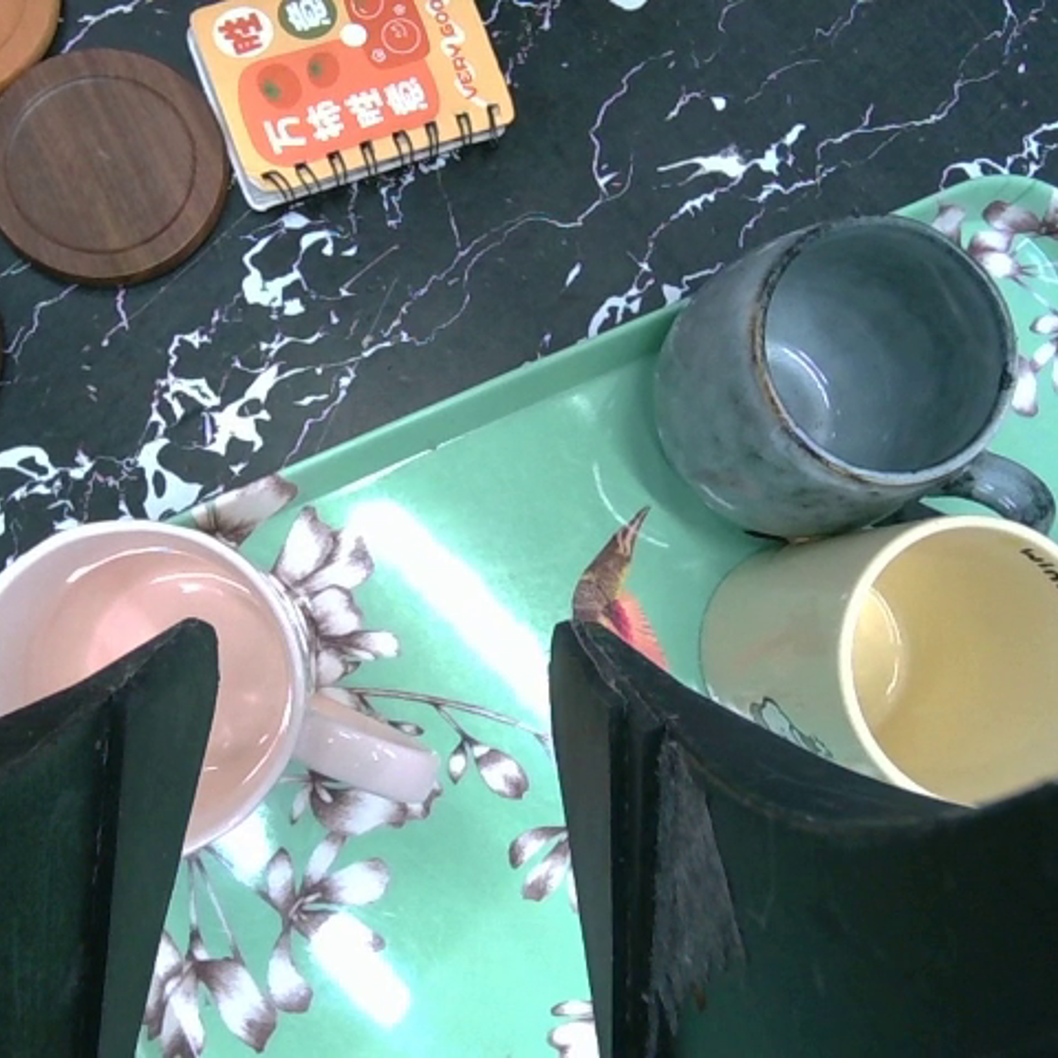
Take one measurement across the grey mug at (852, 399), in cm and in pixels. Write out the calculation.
Physical size: about 9.0 cm
Opposite edges: (846, 219), (857, 528)
Size in the image = sqrt((857 - 846)^2 + (528 - 219)^2) = 309 px
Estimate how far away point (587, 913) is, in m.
0.120
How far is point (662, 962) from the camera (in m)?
0.086
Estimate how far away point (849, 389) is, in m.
0.312
